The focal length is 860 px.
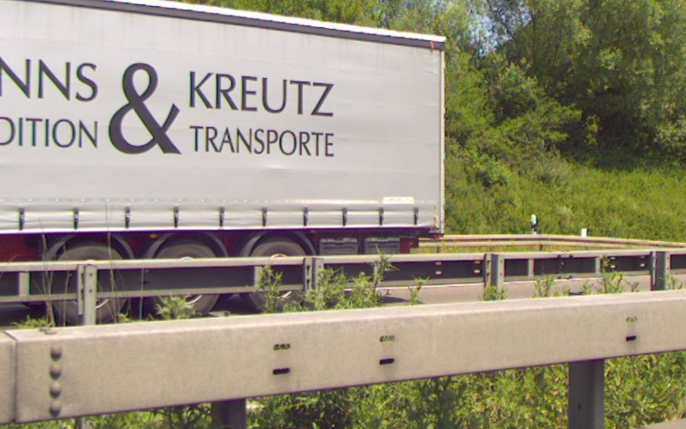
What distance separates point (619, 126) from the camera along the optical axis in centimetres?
4098

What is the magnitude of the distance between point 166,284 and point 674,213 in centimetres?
3368

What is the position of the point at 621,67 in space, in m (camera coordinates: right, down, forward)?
(11.39, -5.84, 36.13)

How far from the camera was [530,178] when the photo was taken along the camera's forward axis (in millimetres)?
33817

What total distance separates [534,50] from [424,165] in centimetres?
2527

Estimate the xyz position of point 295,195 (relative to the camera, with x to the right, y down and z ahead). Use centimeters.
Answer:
(-69, -26, 1226)

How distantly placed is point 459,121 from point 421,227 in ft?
5.78

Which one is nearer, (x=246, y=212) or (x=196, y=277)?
(x=196, y=277)

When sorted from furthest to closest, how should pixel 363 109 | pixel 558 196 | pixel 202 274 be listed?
pixel 558 196 > pixel 363 109 > pixel 202 274

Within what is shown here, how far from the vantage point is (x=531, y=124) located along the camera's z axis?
34.3m

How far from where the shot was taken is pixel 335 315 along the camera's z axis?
4.32 metres

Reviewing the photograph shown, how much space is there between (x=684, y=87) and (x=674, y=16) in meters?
3.27

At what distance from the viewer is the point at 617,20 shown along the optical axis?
36.8 metres

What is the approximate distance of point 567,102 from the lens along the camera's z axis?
37051mm

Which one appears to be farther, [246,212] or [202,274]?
[246,212]

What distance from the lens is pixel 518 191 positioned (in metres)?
31.6

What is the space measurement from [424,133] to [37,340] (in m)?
6.74

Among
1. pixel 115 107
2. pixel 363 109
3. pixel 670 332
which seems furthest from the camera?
pixel 363 109

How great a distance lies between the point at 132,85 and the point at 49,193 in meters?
1.69

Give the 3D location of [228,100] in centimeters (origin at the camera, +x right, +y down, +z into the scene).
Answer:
(-157, -149, 1161)

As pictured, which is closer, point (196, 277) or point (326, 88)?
point (196, 277)

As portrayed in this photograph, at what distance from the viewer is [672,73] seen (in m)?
39.7

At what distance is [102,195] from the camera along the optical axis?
1064 centimetres
